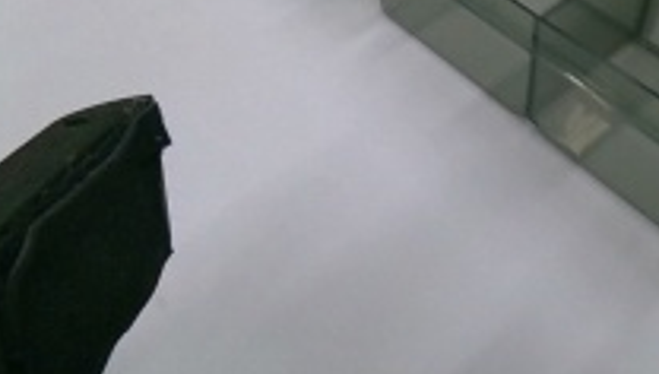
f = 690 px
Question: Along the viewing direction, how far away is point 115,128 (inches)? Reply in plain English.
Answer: The estimated depth of point 115,128 from the camera is 3.5 in.

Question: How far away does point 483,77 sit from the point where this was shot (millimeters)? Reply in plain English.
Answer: The camera is separated from point 483,77 by 183 mm.

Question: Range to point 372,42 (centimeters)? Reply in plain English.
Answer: The range from the camera to point 372,42 is 20.6 cm.

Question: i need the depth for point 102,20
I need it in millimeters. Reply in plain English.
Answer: Point 102,20 lies at roughly 229 mm from the camera.

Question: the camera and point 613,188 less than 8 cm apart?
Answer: no

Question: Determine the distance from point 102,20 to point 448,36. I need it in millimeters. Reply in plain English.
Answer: Point 102,20 and point 448,36 are 115 mm apart.

